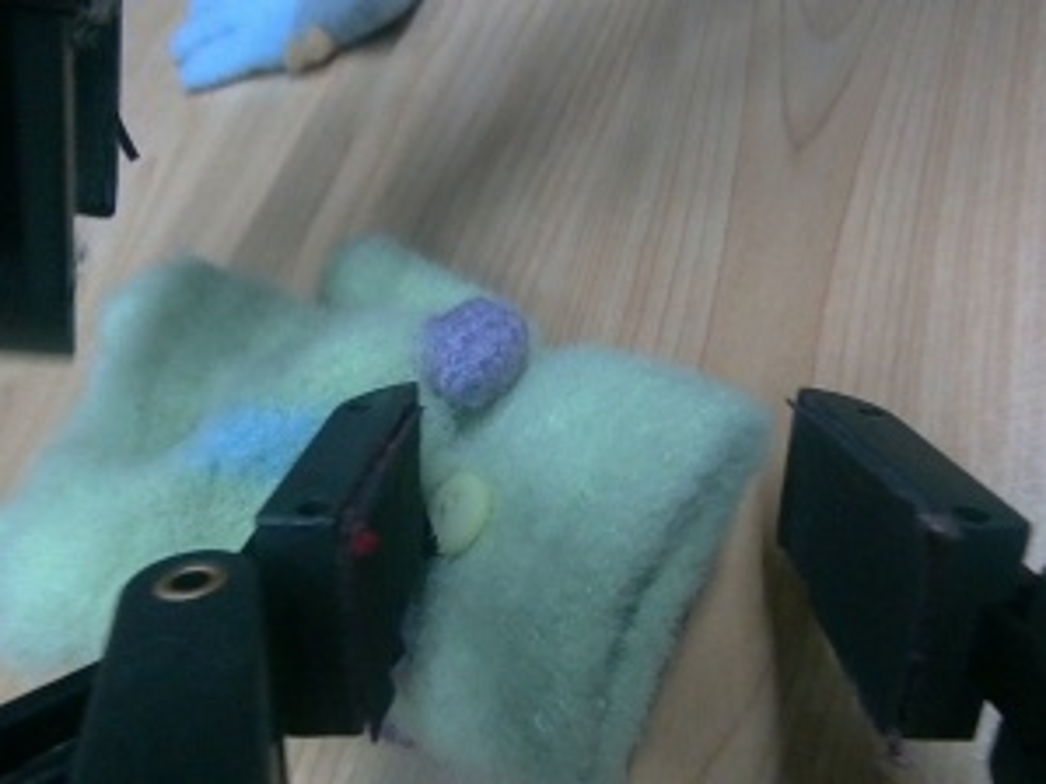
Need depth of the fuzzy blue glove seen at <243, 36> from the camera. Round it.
27 centimetres
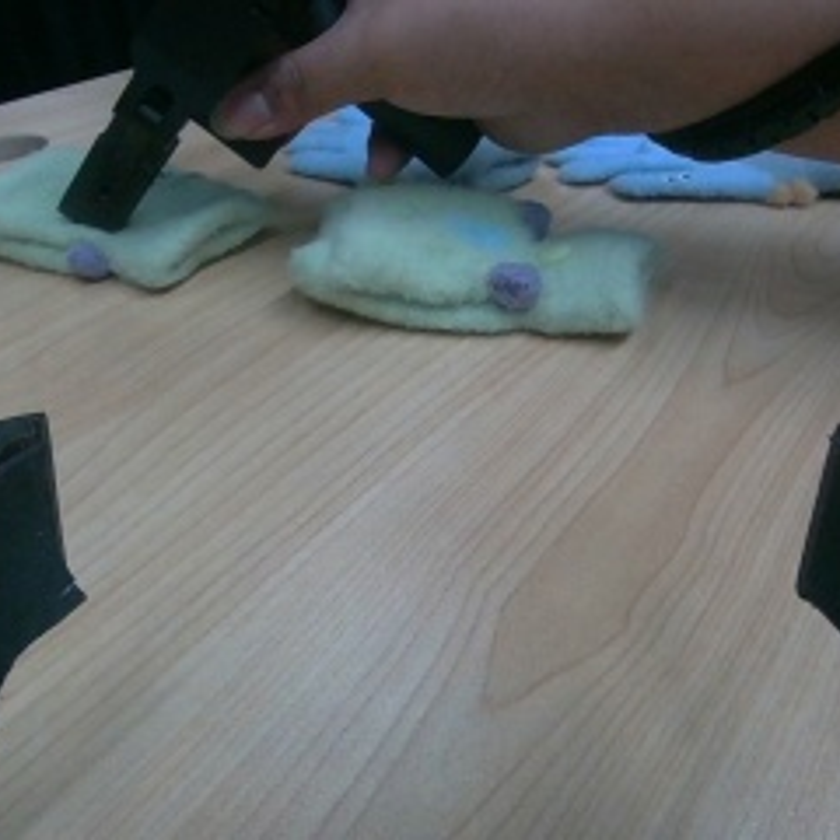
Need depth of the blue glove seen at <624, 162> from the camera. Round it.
33 centimetres
